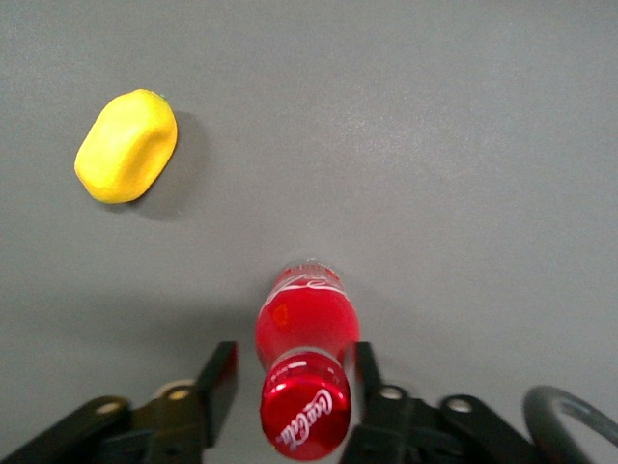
Is the bottle located at (301, 324) at less than 0.091 m from the camera? -> No.
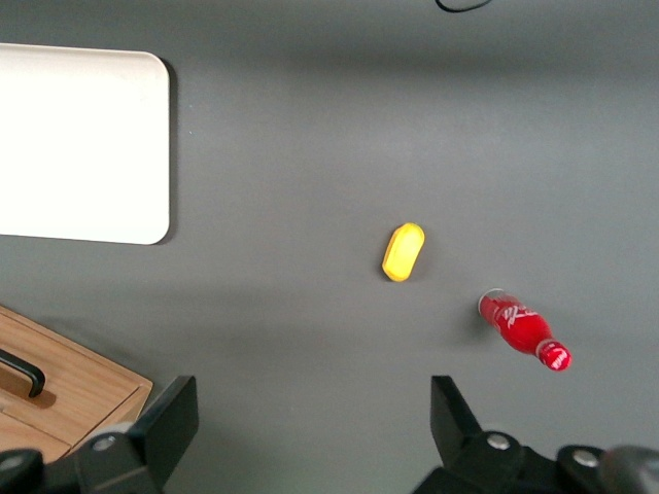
Is the coke bottle located at (523, 331) at less than 0.2 m from the camera? -> No.
